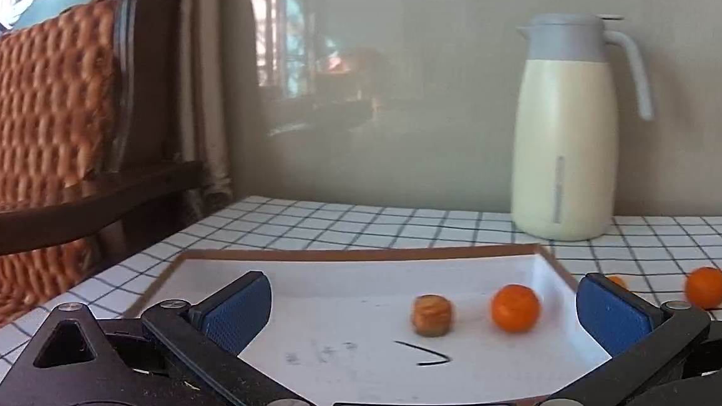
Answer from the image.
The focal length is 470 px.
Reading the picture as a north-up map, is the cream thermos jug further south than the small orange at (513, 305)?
no
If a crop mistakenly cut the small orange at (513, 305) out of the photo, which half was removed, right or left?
right
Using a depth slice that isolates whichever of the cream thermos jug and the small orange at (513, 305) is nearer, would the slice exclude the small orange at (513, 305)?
no
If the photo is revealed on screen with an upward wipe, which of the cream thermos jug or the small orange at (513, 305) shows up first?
the small orange
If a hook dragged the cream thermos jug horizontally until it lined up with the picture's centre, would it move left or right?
left
